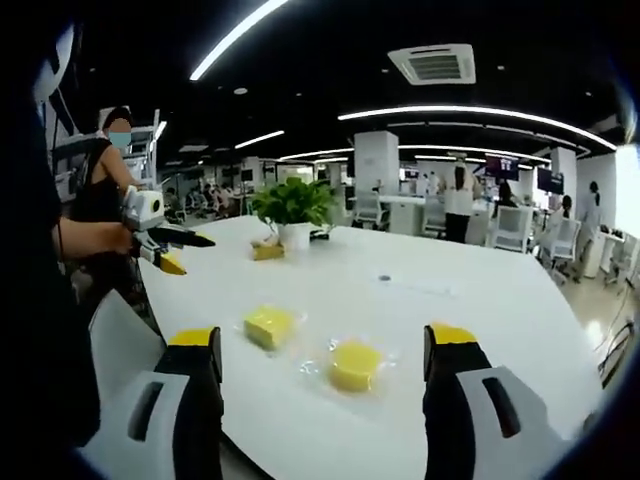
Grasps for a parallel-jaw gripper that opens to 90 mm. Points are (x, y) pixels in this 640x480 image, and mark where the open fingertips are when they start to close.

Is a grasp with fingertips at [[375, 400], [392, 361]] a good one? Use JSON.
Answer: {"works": false, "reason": "slips"}

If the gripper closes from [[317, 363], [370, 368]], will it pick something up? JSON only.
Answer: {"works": false, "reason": "finger_hits_object"}

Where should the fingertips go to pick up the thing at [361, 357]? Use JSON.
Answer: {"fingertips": [[329, 368], [382, 371]]}

